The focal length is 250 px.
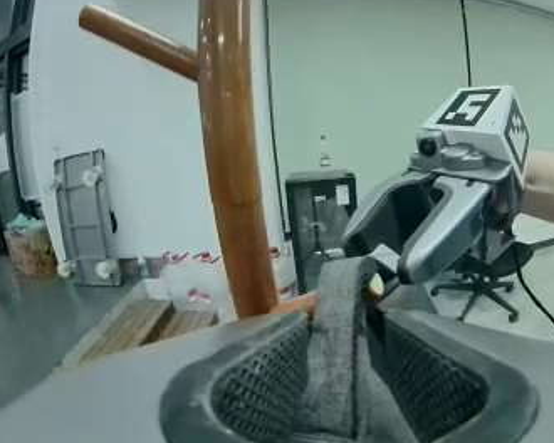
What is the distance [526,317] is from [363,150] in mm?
1759

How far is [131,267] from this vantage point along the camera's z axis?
7.285 ft

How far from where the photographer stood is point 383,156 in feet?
6.137

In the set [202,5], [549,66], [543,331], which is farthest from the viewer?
[549,66]

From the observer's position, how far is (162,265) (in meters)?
2.148

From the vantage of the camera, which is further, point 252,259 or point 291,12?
point 291,12

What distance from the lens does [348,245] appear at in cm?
20.2

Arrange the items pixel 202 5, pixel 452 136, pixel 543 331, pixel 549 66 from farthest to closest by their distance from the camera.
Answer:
pixel 549 66 → pixel 543 331 → pixel 452 136 → pixel 202 5

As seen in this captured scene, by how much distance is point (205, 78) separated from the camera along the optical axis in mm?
140

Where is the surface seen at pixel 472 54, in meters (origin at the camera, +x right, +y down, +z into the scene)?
(1.614, -1.450, 1.458)

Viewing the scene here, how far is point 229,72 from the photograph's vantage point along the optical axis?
5.45 inches

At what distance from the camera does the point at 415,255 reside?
0.140 m

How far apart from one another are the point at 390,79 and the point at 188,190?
1816 millimetres

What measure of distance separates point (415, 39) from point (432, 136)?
2158 millimetres

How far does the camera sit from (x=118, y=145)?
196.0 centimetres

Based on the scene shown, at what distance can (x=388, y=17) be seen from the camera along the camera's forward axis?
4.965 ft

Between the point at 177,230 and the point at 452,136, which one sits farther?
the point at 177,230

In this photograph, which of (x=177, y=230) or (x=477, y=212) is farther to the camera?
(x=177, y=230)

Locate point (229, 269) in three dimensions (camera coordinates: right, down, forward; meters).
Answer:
(-0.033, 0.032, 0.176)

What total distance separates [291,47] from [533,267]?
9.398ft

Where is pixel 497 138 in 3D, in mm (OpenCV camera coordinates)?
(159, -59, 133)

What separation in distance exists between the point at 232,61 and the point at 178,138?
196.4 centimetres

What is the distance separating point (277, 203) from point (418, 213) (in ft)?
5.887
